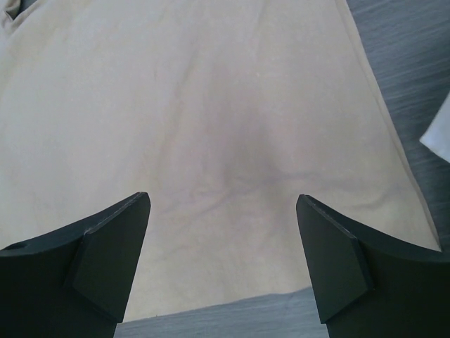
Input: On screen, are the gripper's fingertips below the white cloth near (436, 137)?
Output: Yes.
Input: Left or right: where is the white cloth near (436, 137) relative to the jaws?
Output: Easy: right.
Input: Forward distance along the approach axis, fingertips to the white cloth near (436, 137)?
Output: Around 6.0 cm forward.
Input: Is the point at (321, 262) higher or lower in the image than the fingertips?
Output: The point at (321, 262) is lower in the image.
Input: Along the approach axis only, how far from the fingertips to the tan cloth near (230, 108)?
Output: 15.7 cm forward.
